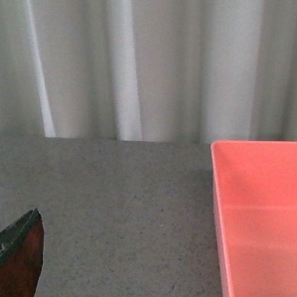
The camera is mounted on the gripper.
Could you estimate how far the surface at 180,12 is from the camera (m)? 0.613m
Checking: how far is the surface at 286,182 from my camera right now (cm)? 53.2cm
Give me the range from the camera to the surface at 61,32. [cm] 63.9cm
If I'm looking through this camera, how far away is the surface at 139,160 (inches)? 26.3in
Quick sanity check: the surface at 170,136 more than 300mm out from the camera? yes
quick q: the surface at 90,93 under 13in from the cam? no
